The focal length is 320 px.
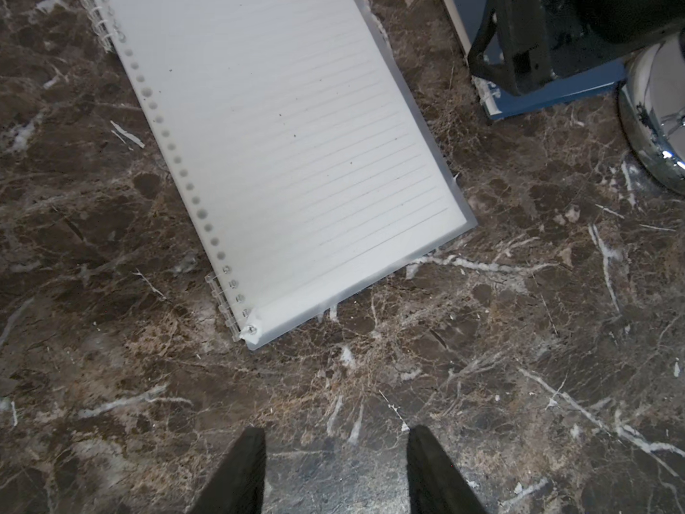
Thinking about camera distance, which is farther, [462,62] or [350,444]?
[462,62]

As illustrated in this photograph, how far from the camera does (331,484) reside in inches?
7.98

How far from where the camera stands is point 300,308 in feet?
0.684

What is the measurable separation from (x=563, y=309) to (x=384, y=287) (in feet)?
0.488

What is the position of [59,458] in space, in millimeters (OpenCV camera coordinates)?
(-158, 105, 175)

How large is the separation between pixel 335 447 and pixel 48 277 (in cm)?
20.0

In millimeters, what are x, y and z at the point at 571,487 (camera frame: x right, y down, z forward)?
(166, 157, 237)

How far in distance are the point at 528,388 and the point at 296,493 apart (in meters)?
0.178

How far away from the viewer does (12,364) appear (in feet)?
0.581

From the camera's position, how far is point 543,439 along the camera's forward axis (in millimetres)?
239

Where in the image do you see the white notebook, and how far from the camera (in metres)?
[276, 123], 0.235 metres

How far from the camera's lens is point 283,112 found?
0.237 metres

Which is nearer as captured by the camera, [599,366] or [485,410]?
[485,410]

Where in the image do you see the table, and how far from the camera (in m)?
[527, 374], 0.245 m

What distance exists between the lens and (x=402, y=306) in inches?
9.18

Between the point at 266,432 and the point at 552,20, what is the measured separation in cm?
27.0

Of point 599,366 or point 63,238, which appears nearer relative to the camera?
point 63,238

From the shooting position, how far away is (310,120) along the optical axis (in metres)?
0.241

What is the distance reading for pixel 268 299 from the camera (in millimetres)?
203
